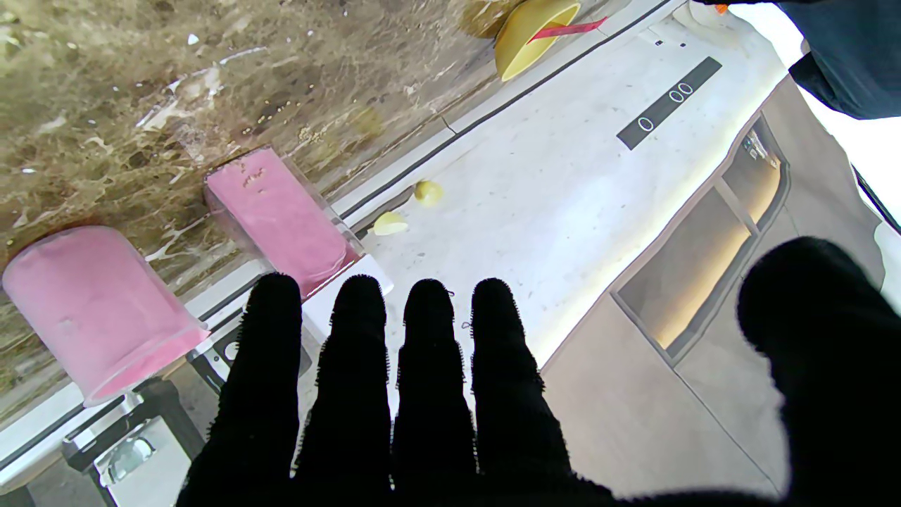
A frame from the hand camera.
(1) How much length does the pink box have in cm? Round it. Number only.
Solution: 10
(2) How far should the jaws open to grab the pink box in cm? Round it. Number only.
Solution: 6
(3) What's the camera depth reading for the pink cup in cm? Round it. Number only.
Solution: 19
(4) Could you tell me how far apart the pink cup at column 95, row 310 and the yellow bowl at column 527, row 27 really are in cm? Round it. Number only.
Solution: 40
